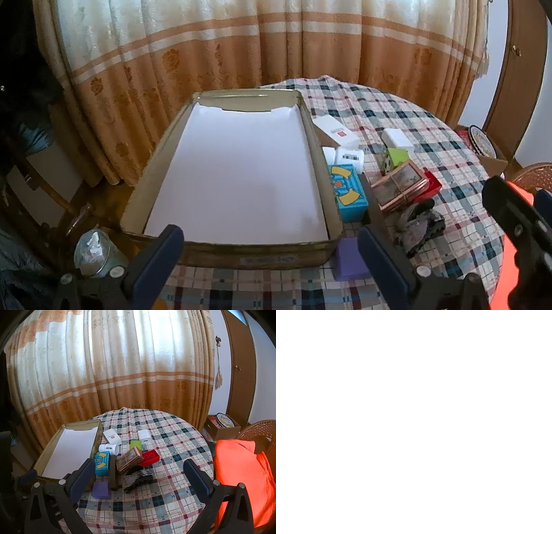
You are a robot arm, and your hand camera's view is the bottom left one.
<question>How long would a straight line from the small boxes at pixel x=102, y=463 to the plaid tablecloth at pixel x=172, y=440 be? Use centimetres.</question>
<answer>Looks like 22.4 cm.</answer>
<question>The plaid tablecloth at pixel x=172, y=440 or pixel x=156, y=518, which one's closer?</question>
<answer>Pixel x=156, y=518 is nearer the lens.</answer>
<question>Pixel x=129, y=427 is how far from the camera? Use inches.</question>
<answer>Roughly 16.7 in from the viewpoint.</answer>
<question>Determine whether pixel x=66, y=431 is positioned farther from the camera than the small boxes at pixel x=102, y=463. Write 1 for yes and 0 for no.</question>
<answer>1</answer>
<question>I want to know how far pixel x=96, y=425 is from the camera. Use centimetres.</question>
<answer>42.2 cm, roughly.</answer>
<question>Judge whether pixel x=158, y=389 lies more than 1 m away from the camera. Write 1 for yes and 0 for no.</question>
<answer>0</answer>
